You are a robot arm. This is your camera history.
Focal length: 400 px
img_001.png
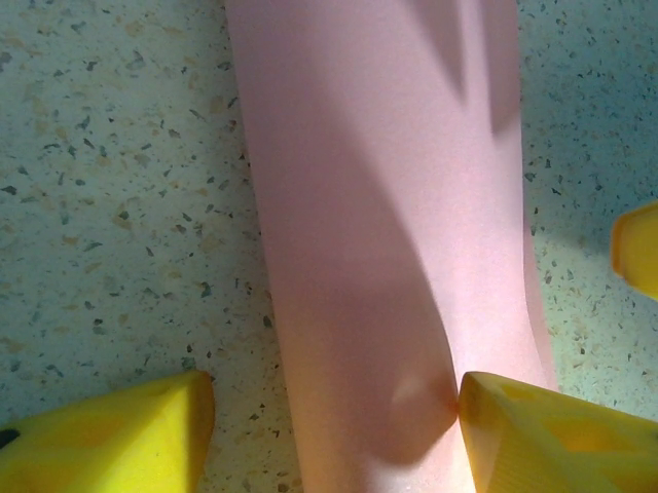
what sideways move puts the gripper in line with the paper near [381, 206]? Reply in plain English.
For the paper near [381, 206]: 11 mm right.

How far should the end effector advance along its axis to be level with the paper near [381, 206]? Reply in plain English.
About 29 mm along the axis.

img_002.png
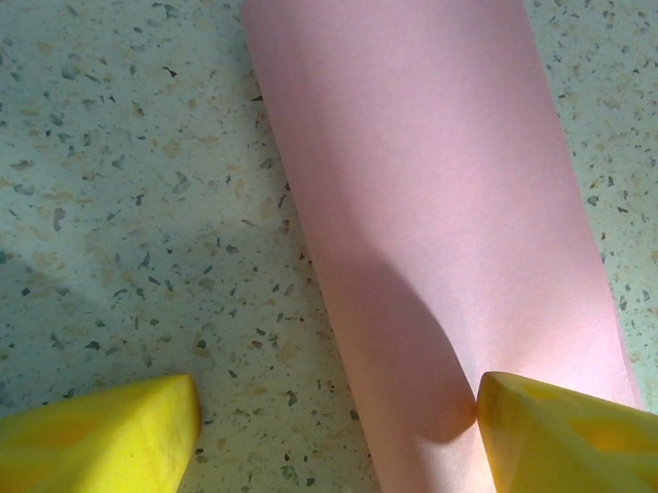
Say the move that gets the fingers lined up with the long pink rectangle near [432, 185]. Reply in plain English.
Needs 25 mm right and 40 mm up to point at the long pink rectangle near [432, 185].

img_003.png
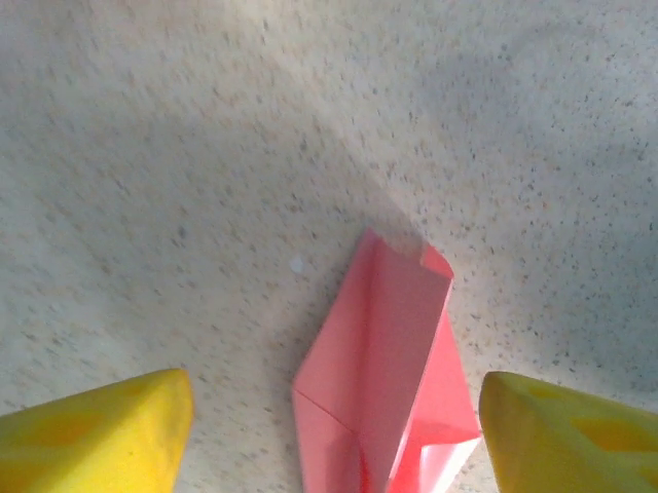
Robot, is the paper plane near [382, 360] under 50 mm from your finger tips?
no

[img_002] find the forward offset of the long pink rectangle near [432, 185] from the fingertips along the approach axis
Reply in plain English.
About 33 mm, forward only.

